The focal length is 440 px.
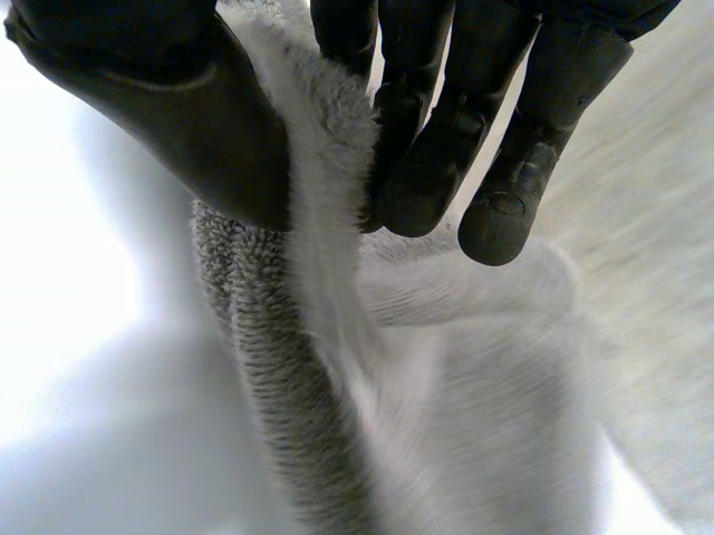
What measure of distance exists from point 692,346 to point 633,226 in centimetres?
15.6

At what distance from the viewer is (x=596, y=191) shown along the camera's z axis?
57.9 cm

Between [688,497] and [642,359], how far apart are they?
161 millimetres

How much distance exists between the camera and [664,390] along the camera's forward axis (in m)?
0.53

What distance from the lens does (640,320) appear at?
54.4 cm

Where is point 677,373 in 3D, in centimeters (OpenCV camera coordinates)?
(38.8, 13.2, 52.0)

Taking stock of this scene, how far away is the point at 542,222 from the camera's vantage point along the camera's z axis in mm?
616

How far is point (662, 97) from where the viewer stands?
0.54 metres

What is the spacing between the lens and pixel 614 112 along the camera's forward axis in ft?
1.88

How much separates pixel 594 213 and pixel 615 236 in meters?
0.04

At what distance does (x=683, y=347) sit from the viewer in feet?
1.70

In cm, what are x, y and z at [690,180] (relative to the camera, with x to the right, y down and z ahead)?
(40.4, -10.1, 52.2)

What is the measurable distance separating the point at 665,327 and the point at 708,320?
1.68 inches

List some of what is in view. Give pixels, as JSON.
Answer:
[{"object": "towel", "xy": [302, 369]}]

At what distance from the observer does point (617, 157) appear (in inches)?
22.31
